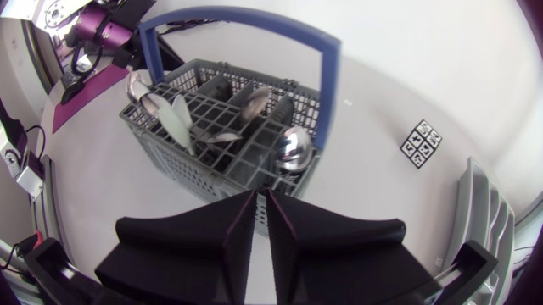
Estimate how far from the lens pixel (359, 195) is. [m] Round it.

0.25 m from the camera.

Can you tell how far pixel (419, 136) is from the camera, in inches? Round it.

It's 10 in away.

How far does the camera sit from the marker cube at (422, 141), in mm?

The depth is 262 mm.

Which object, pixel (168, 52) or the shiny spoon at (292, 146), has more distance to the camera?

Probably pixel (168, 52).

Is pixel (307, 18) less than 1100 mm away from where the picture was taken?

Yes.

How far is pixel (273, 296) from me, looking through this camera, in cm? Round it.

Around 17 cm.

